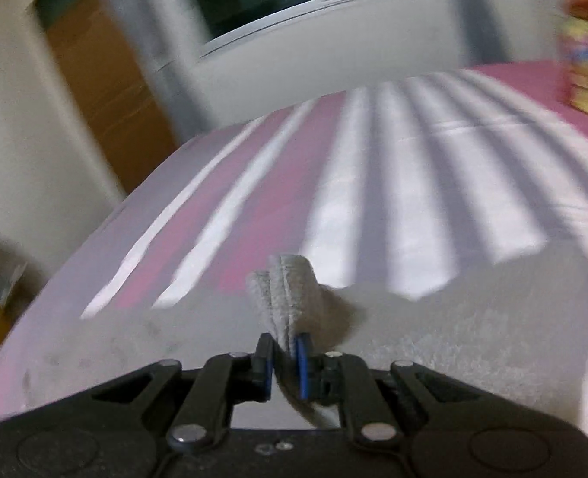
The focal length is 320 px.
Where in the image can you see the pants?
(283,291)

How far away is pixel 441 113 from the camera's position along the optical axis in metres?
0.56

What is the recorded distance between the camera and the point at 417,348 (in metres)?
0.20

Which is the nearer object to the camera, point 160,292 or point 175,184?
point 160,292

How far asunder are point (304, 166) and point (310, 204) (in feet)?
0.47

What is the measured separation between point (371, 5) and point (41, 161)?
2.22m

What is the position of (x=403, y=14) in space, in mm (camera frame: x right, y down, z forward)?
(570, -1194, 1305)

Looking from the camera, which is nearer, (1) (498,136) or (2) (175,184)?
(1) (498,136)

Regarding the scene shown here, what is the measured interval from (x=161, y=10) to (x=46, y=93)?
1.05m

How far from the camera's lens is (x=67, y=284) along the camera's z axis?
1.838 ft

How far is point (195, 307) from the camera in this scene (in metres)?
0.34

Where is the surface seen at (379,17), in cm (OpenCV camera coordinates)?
(44.7, -117.6, 134.4)

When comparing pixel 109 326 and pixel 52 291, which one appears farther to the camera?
pixel 52 291

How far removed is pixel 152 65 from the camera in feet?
4.94

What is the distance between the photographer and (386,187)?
403mm

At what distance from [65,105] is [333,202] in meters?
2.35

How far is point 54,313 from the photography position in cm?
47.6

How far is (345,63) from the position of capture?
1.52m
